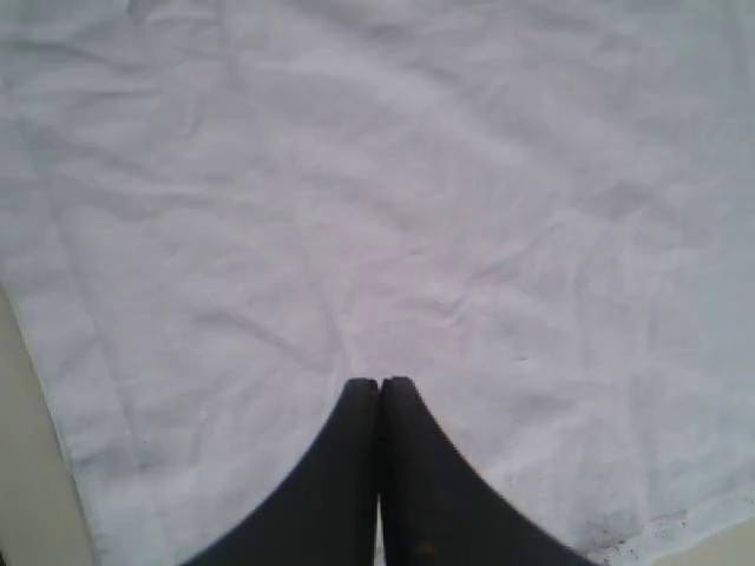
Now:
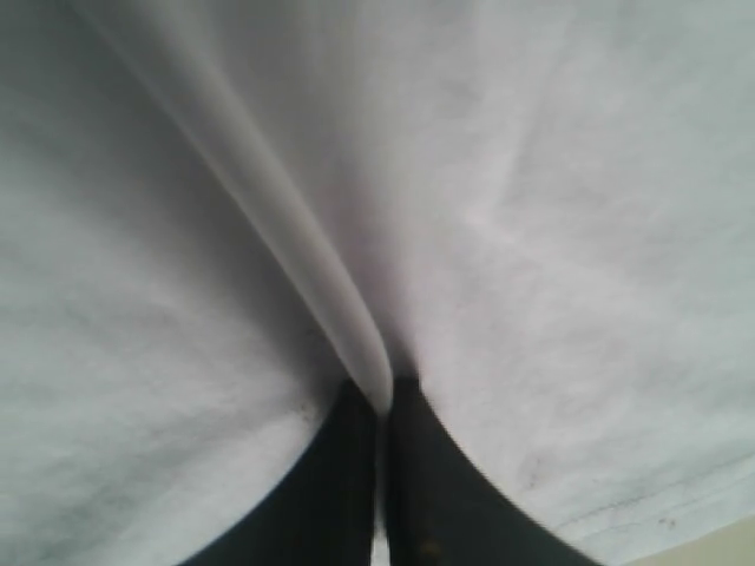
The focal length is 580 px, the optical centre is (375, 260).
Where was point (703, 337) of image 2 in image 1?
[745, 377]
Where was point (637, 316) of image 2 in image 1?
[717, 371]
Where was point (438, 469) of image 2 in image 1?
on the gripper
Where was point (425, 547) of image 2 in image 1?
on the gripper
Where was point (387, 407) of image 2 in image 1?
on the gripper
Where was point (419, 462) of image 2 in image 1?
on the gripper
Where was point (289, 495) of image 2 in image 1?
on the gripper
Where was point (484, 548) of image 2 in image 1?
on the gripper
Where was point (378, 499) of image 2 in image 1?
on the gripper
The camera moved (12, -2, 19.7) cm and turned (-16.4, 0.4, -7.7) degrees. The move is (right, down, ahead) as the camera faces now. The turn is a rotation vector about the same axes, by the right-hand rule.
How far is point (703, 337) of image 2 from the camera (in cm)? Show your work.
Same point in image 1: (745, 377)
Lens distortion: small
With the camera's turn undone = (745, 377) rotated by (16.4, -0.4, 7.7) degrees = (722, 256)
Disparity in y = 256 - 337 = -81 px
Pixels from centre = 256 - 260 = -4 px
Depth = (focal length * move down - pixels from centre * move ahead) / disparity = (580 * (-2) - (-4) * 19.7) / (-81) = (-1160 - (-78.8)) / (-81) = -1081.2 / (-81) = 13.3 cm
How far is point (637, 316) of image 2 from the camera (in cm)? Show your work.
Same point in image 1: (717, 371)
Lens distortion: small
With the camera's turn undone = (717, 371) rotated by (16.4, -0.4, 7.7) degrees = (697, 247)
Disparity in y = 247 - 316 = -69 px
Pixels from centre = 247 - 260 = -13 px
Depth = (focal length * move down - pixels from centre * move ahead) / disparity = (580 * (-2) - (-13) * 19.7) / (-69) = (-1160 - (-256.1)) / (-69) = -903.9 / (-69) = 13.1 cm
